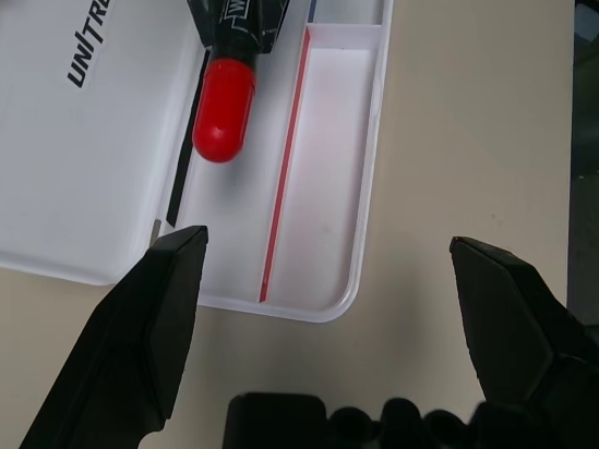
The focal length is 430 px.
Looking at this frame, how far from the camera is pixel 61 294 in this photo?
198 millimetres

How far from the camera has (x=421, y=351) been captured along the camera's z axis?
0.558 feet

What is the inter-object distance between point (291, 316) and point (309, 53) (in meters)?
0.127

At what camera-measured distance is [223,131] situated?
0.453ft

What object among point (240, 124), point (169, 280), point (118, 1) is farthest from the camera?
point (118, 1)

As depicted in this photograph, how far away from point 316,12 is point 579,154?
291 millimetres

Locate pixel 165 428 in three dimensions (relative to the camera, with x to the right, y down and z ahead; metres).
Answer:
(-0.055, 0.084, 0.175)

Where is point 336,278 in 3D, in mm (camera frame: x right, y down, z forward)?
(16, 23, 181)

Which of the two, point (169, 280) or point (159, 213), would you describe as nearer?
point (169, 280)

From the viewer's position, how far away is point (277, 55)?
214 mm

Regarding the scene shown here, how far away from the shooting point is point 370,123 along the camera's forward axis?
19.5cm

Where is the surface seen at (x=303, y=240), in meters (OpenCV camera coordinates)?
(0.002, 0.007, 0.188)

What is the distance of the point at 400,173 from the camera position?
19.2 centimetres

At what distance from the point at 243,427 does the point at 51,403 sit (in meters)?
0.031

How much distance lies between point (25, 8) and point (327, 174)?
0.129 m

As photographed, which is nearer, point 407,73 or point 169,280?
point 169,280

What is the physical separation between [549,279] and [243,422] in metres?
0.153

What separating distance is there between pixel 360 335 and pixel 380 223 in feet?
0.158

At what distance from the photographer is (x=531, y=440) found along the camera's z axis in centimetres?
5.9

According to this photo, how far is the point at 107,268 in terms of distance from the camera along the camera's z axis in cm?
17.3

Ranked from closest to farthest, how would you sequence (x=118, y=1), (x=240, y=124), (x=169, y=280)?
(x=169, y=280) → (x=240, y=124) → (x=118, y=1)

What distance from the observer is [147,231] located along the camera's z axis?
18.6 cm

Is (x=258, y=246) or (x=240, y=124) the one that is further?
(x=258, y=246)
